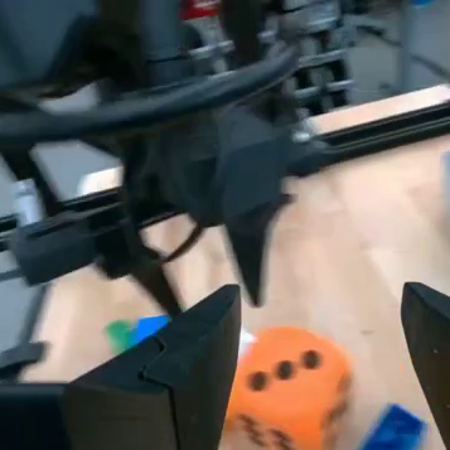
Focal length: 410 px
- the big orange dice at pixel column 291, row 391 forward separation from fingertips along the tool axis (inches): 5.5
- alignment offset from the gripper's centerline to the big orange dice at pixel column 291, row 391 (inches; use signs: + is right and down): -0.1, 6.3
